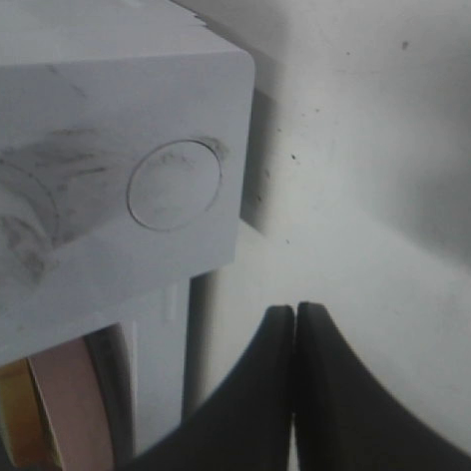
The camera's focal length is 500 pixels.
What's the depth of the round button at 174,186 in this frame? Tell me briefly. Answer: The distance from the camera to the round button at 174,186 is 17.1 cm.
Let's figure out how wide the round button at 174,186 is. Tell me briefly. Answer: The round button at 174,186 measures 3.5 cm across.
